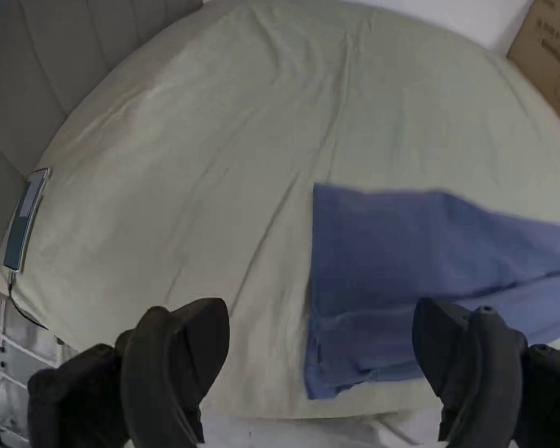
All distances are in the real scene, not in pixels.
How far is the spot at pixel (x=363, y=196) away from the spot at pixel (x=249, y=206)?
112 mm.
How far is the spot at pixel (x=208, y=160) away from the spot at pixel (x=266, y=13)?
579 mm.
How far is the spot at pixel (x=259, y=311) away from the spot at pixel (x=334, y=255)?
78 mm.
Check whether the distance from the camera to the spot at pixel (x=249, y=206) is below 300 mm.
Yes.
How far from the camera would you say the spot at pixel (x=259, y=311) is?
179 mm.
